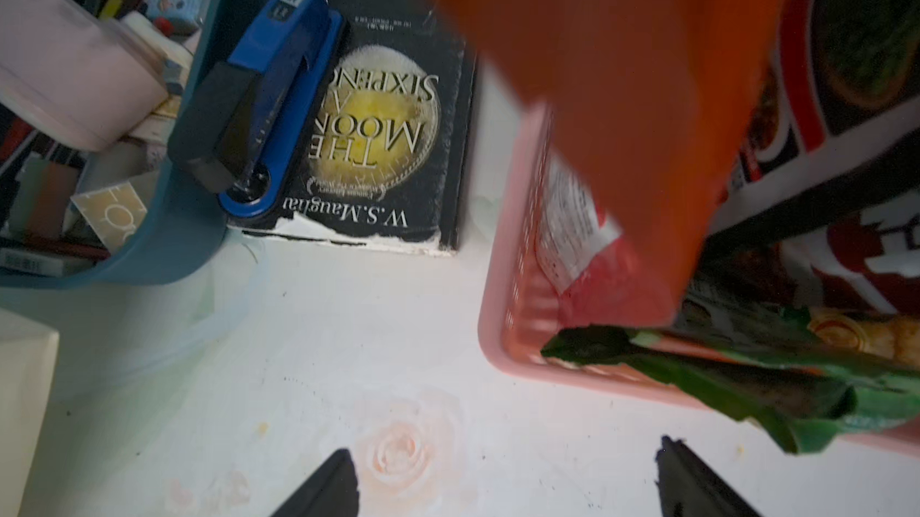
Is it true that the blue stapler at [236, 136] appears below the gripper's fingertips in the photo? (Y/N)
N.
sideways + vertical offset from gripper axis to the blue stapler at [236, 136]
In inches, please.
Left by 5.8 inches; up by 2.0 inches.
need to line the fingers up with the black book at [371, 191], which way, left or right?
Left.
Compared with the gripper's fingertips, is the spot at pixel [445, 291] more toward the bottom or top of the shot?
Top.
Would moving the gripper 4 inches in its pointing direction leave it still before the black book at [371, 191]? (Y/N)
Y.
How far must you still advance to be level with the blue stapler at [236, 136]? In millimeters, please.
143 millimeters.
